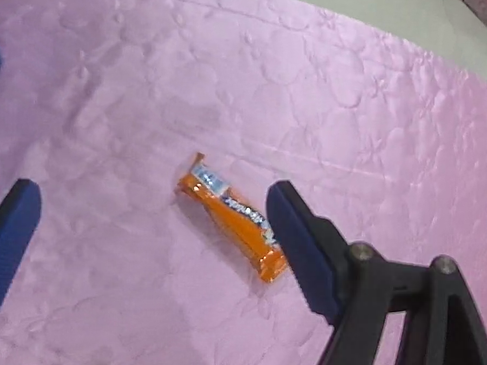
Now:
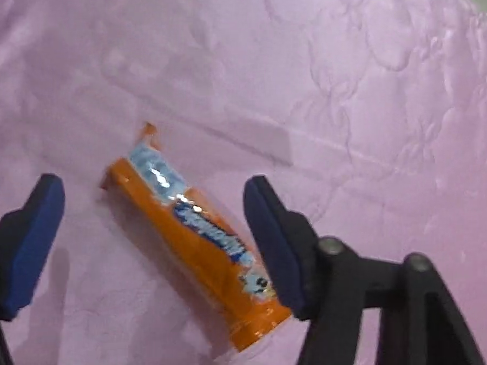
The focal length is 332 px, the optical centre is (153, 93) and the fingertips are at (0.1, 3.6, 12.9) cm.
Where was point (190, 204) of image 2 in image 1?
[230, 195]
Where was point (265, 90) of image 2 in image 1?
[265, 128]
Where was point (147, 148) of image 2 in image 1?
[202, 167]
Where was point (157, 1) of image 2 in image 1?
[192, 74]
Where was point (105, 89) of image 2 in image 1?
[166, 133]
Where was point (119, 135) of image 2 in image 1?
[179, 161]
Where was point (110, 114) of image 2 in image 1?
[172, 149]
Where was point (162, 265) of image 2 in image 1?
[216, 238]
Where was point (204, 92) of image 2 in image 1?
[228, 132]
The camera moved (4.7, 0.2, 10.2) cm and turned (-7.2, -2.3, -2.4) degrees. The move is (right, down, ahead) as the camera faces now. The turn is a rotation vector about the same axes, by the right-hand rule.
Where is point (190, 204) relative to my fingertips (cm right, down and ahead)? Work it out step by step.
In image 1: (230, 195)
Lens distortion: too large to triangulate
Depth ≈ 13.0 cm
Right of the camera ≈ 1.5 cm
Down from the camera ≈ 4.5 cm
From the fingertips = (right, down, depth) − fingertips = (1.5, 4.5, 13.0) − (0.1, 3.6, 12.9) = (1.4, 0.9, 0.1) cm
Is that point where the fingertips would close? yes
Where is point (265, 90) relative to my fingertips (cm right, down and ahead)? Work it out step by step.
In image 1: (265, 128)
Lens distortion: too large to triangulate
Depth ≈ 17.1 cm
Right of the camera ≈ 6.0 cm
Down from the camera ≈ -0.2 cm
From the fingertips = (right, down, depth) − fingertips = (6.0, -0.2, 17.1) − (0.1, 3.6, 12.9) = (5.9, -3.8, 4.2) cm
Is that point where the fingertips would close? no
